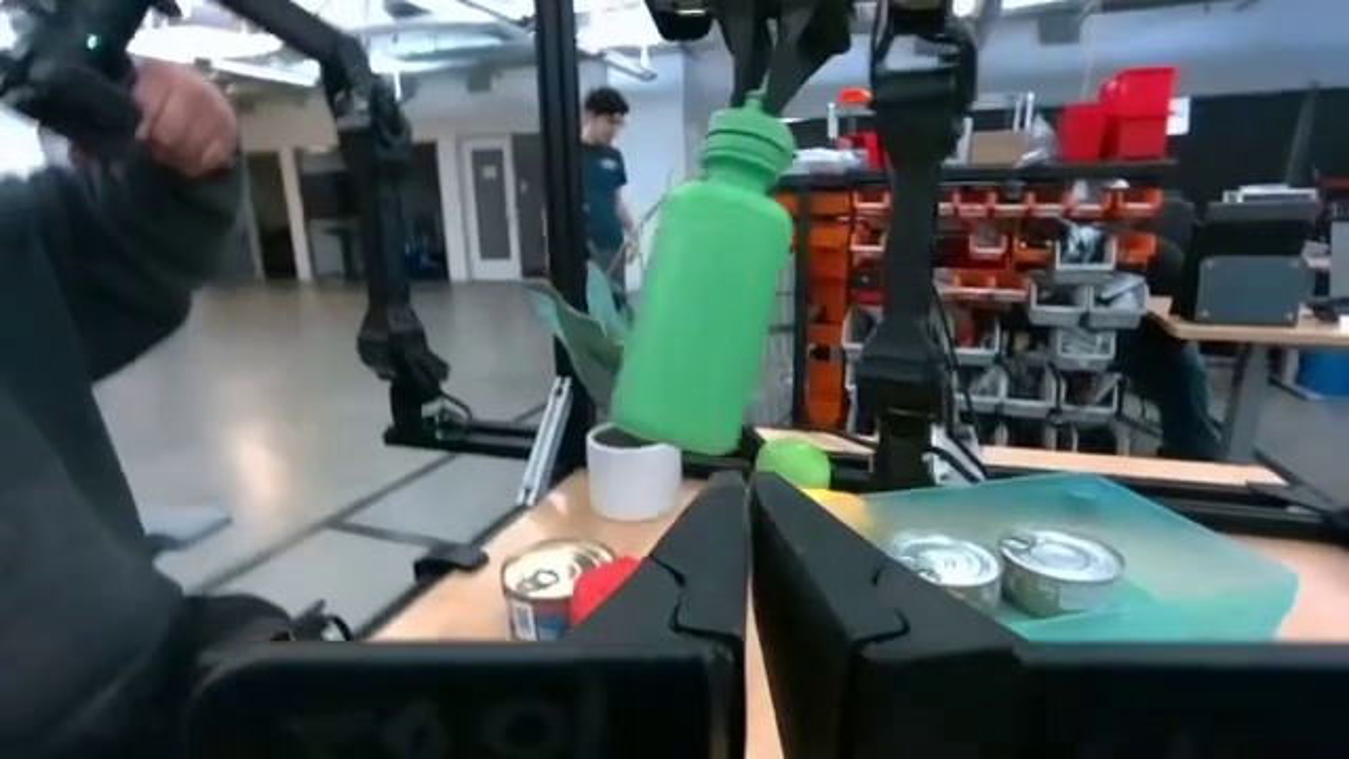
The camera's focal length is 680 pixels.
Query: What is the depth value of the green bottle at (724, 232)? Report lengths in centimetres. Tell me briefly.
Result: The estimated depth of the green bottle at (724, 232) from the camera is 35.7 cm.
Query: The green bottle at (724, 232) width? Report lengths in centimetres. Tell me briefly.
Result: The green bottle at (724, 232) measures 7.0 cm across.
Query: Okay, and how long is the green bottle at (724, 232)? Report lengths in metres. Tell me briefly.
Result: Judging from the image, the green bottle at (724, 232) is about 0.192 m long.
